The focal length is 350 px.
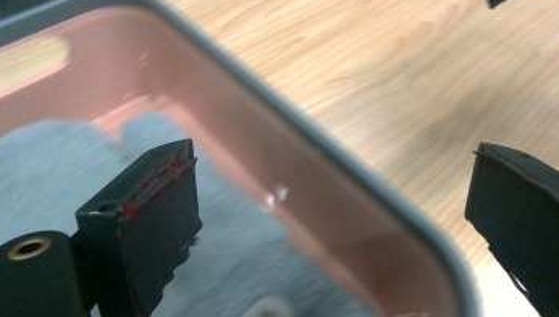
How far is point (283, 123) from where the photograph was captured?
6.84 inches

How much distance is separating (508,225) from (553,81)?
309 millimetres

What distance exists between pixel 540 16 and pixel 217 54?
14.12 inches

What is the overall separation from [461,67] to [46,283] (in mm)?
337

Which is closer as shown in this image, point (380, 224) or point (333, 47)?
point (380, 224)

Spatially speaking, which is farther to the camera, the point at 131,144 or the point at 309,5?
the point at 309,5

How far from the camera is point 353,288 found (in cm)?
19.3

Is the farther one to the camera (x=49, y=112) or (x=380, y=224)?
(x=49, y=112)

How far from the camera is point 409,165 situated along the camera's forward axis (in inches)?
9.82

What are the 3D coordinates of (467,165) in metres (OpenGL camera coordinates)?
(0.138, -0.005, -0.248)

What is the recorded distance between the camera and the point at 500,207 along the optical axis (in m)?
0.075

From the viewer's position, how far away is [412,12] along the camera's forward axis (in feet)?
1.150

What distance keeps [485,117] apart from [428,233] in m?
0.196

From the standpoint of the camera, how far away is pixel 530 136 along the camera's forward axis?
0.263 meters

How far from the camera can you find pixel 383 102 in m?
0.283

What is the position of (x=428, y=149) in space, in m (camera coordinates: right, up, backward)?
(0.113, 0.007, -0.257)

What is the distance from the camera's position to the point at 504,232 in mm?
74
